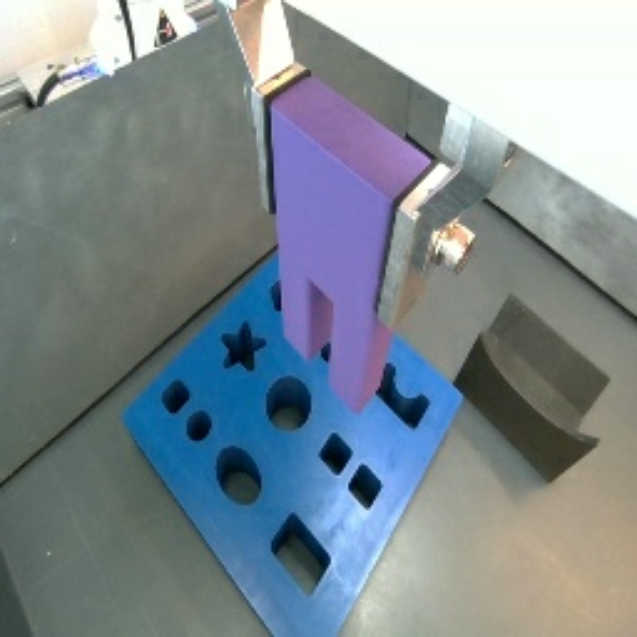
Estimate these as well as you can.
pixel (185, 576) or pixel (230, 68) nearer to camera pixel (185, 576)
Depth estimate for the blue board located at (421, 429), please. (in millimeters) 359
what's the real distance pixel (185, 576) to the blue board located at (421, 429)
(in millimeters) 233
how far away is pixel (334, 419) from the camera in this shot
(in millimeters) 359
Find out if pixel (578, 501) is farther than 800 mm from the camera
Reply YES or NO. NO.
